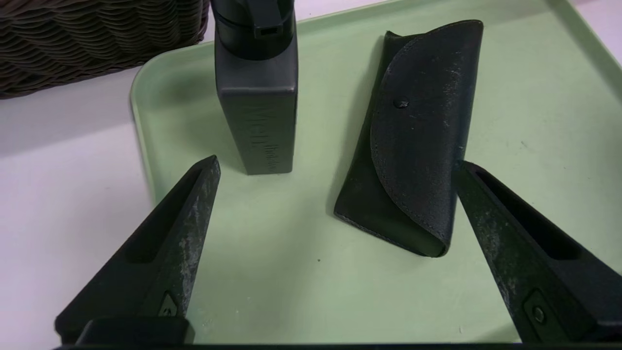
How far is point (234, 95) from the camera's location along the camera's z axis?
127 millimetres

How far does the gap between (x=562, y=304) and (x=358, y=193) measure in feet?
0.435

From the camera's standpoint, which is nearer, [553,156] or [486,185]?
[486,185]

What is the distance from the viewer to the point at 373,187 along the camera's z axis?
0.193 meters

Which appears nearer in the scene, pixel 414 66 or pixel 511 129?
pixel 414 66

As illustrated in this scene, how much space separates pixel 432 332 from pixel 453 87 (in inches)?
6.18

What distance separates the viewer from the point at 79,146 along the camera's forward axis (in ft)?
0.727

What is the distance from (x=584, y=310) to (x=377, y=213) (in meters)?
0.131

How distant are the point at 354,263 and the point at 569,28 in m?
0.292

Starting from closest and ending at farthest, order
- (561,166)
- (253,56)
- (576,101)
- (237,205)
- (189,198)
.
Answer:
(189,198) → (253,56) → (237,205) → (561,166) → (576,101)

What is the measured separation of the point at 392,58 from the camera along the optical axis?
22.8cm

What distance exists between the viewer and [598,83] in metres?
0.265

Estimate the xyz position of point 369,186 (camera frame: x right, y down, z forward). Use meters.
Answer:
(0.036, 0.006, 0.194)

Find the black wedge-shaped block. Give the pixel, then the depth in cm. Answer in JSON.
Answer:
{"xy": [413, 145], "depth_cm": 19.4}

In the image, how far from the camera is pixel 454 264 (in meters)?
0.208

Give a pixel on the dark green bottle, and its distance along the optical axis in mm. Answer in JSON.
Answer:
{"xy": [256, 97], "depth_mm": 128}

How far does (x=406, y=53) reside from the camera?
0.728ft

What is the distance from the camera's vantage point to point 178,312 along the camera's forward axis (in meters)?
0.082

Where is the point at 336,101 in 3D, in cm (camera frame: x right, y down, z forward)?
(2.0, -5.9, 24.4)

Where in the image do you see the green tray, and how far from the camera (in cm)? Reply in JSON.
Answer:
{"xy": [301, 292], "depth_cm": 19.7}
